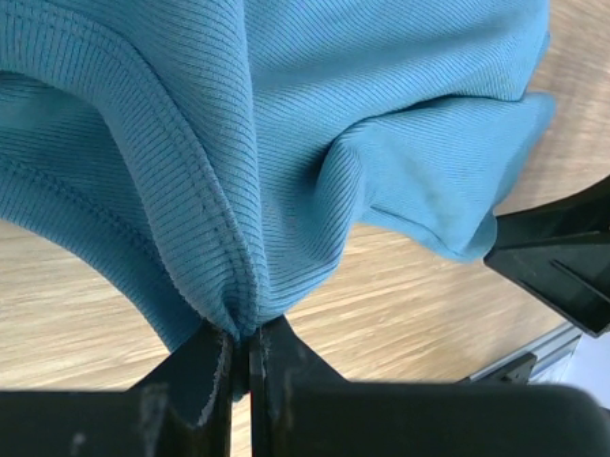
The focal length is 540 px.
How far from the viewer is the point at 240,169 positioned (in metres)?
0.12

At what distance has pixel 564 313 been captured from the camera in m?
0.34

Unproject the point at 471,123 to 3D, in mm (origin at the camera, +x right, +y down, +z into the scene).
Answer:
(87, -55, 288)

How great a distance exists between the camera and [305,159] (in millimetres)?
222

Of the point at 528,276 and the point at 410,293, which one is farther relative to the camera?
the point at 410,293

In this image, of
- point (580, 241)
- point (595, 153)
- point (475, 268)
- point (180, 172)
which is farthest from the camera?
point (595, 153)

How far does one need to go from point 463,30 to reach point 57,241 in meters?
0.21

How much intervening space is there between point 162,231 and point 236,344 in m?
0.03

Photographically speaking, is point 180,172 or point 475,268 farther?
point 475,268

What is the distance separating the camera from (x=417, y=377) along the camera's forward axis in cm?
44.4

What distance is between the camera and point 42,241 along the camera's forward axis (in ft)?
0.55

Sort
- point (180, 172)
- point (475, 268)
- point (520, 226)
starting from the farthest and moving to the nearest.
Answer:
point (475, 268) → point (520, 226) → point (180, 172)

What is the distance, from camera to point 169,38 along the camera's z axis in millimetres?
119

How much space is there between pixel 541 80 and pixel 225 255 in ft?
1.12

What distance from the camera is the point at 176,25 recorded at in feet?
0.39

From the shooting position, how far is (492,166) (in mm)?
326

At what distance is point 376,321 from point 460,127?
139 mm

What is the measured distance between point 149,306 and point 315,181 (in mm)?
110

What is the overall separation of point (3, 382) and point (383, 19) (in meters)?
0.20

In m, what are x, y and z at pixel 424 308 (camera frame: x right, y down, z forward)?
(0.086, 0.058, 0.399)

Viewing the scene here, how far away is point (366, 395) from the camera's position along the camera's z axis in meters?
0.03

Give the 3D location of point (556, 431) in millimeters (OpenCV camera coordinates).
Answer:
(15, 12, 34)

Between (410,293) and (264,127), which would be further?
(410,293)
